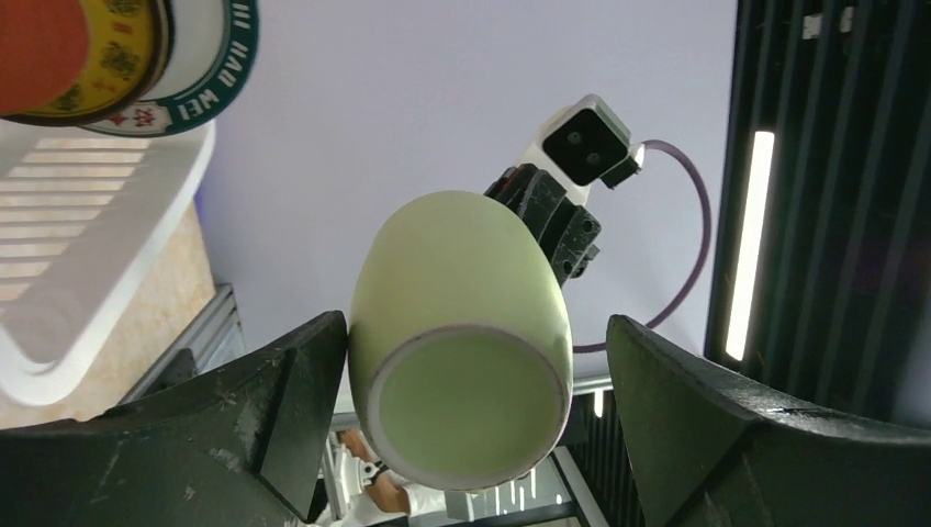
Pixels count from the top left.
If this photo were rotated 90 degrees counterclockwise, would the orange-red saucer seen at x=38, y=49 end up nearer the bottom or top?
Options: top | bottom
bottom
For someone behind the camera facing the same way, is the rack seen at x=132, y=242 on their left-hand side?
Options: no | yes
yes
